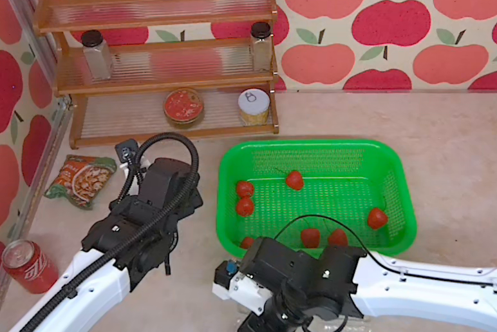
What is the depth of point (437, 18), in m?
1.109
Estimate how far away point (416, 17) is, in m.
1.104
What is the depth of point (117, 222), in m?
0.574
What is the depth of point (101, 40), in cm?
99.2
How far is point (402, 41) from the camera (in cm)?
116.0
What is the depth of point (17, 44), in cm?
105.6
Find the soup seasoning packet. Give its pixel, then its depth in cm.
(82, 179), 104.2 cm
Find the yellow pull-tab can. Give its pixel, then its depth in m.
(254, 104), 1.125 m
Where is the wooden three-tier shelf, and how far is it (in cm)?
(165, 64), 118.4 cm
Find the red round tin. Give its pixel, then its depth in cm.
(182, 108), 114.0 cm
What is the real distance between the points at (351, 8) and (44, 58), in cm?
74.4
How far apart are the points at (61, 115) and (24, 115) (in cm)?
18.6
